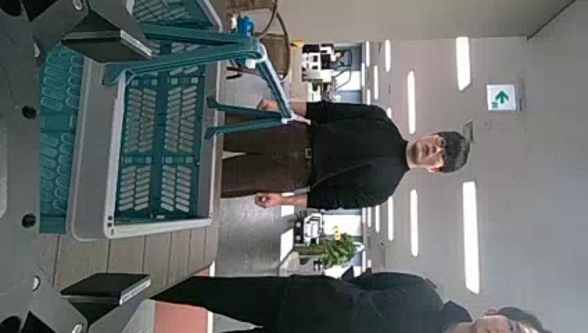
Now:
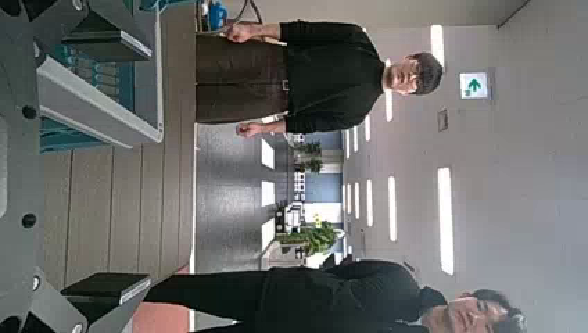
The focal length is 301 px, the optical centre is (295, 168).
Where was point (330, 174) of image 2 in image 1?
hidden
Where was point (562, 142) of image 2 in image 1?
out of view
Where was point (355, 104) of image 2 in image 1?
moved
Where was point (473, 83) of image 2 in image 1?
[501, 95]
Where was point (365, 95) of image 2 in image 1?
moved
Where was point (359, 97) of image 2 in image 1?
moved
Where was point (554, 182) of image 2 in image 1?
out of view
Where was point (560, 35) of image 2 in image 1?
out of view
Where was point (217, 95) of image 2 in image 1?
moved
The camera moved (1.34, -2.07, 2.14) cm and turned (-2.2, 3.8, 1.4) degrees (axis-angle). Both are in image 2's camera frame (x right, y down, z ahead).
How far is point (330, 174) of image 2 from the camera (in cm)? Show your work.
Same point in image 1: hidden, so can't triangulate
Estimated depth ≈ 965.4 cm
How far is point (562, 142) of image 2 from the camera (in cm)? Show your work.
Same point in image 1: out of view, so can't triangulate
Estimated depth ≈ 195.2 cm
